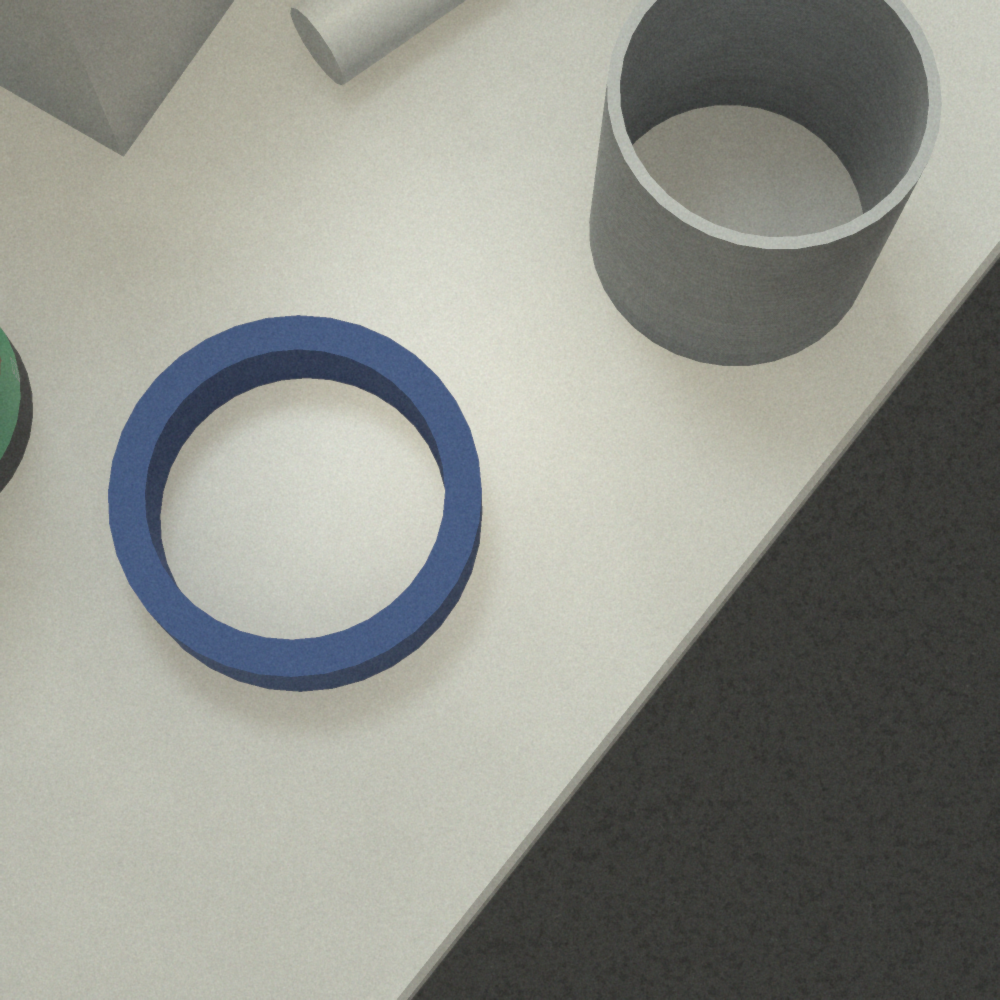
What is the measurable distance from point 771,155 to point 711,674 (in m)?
0.70

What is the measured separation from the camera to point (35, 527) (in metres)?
0.51

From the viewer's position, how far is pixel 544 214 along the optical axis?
21.04 inches

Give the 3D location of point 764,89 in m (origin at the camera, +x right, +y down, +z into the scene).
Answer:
(0.072, -0.112, 0.527)

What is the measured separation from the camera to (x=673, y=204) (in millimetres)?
445

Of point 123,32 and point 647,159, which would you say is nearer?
point 123,32

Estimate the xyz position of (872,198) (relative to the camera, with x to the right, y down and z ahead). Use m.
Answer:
(0.100, -0.081, 0.518)

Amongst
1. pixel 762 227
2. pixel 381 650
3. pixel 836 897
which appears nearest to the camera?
pixel 381 650

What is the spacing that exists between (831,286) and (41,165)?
222 mm

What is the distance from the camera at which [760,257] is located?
44.8 centimetres

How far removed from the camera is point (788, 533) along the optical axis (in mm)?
1223

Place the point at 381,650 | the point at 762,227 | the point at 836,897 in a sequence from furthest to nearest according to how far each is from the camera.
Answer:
the point at 836,897 → the point at 762,227 → the point at 381,650

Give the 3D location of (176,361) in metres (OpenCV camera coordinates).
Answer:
(-0.083, -0.036, 0.498)

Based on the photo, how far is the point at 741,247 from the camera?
1.456ft

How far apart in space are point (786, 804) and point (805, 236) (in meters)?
0.78

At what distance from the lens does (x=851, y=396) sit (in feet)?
1.71

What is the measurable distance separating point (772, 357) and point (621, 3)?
0.375ft

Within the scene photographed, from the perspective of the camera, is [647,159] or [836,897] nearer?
[647,159]

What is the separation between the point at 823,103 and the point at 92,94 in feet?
0.64

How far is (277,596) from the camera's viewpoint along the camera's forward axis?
1.664 feet

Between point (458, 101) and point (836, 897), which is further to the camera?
point (836, 897)

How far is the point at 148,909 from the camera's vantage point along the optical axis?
1.597 feet

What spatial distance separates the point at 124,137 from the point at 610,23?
141 millimetres
